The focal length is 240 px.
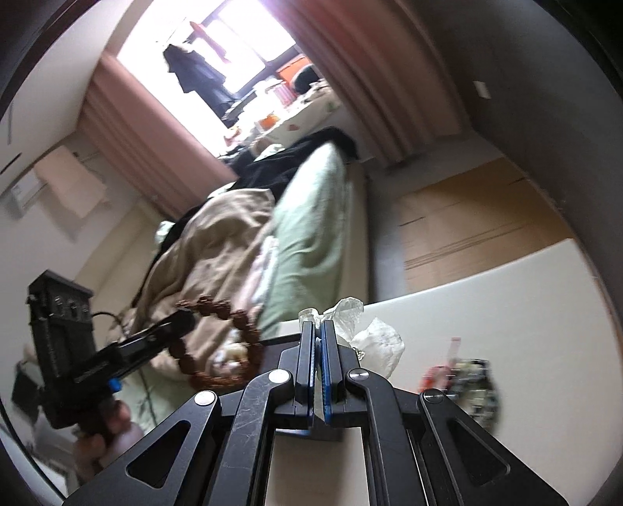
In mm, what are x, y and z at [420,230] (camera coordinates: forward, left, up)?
(950, -453, 161)

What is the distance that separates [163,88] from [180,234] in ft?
5.527

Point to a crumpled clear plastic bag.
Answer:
[370, 331]

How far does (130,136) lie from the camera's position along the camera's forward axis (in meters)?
1.380

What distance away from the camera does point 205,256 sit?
615 mm

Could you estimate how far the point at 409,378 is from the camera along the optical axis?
20.8 centimetres

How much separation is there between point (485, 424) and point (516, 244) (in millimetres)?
749

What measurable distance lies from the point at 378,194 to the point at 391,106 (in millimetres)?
550

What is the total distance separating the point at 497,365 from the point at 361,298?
22.62 inches

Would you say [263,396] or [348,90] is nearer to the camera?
[263,396]

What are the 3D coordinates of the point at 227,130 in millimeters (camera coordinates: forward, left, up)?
(2145, 935, 1465)

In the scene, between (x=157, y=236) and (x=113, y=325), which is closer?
(x=157, y=236)

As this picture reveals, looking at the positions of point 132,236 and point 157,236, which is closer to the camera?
point 157,236

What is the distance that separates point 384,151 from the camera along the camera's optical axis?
1.315m

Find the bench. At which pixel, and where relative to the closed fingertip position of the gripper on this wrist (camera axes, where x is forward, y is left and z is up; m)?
[487, 280], offset (0.082, -0.186, 0.022)

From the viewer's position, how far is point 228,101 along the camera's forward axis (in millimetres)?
1613

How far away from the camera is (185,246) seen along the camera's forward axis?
2.200 ft

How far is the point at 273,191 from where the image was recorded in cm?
88.7

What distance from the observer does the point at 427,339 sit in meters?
0.222
